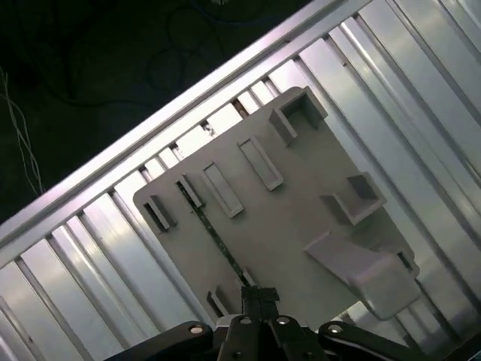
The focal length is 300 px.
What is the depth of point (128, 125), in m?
1.139
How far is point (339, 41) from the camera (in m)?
0.314
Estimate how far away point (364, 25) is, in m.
0.317
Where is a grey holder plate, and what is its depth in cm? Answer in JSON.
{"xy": [301, 204], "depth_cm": 30.0}
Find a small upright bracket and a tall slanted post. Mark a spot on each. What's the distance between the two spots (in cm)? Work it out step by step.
Small upright bracket: at (189, 192), depth ~ 27.9 cm
Tall slanted post: at (361, 266), depth ~ 17.3 cm
Difference across the image ~ 12.4 cm
Depth difference = 27.9 - 17.3 = 10.6 cm
Distance = sqrt(difference across the image**2 + depth difference**2) = sqrt(12.4**2 + 10.6**2) = 16.3 cm
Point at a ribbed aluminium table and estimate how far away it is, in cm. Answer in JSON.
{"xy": [113, 249], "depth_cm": 30.7}
